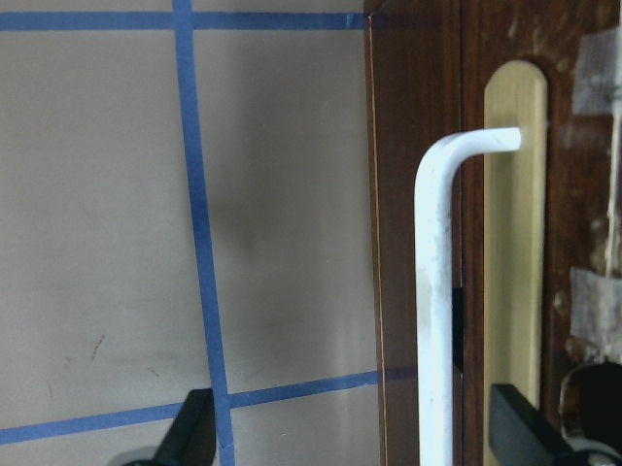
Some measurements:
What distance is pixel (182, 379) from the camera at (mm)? 294 millimetres.
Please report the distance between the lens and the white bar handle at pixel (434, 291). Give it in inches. 5.7 inches.
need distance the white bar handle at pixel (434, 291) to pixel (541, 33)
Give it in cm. 8.5 centimetres.
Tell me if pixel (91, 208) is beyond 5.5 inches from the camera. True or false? True.
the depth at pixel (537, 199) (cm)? 13.9 centimetres.
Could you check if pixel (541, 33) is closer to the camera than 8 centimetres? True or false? False.
